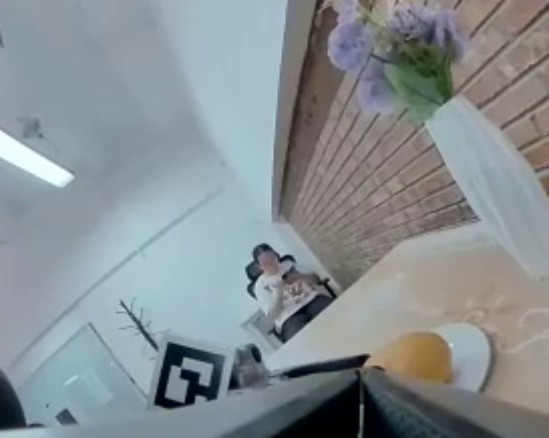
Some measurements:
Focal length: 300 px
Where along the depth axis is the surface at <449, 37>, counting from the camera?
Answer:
about 0.2 m
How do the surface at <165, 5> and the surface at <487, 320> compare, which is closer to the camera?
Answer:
the surface at <487, 320>
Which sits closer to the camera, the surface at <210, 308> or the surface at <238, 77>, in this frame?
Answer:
the surface at <238, 77>
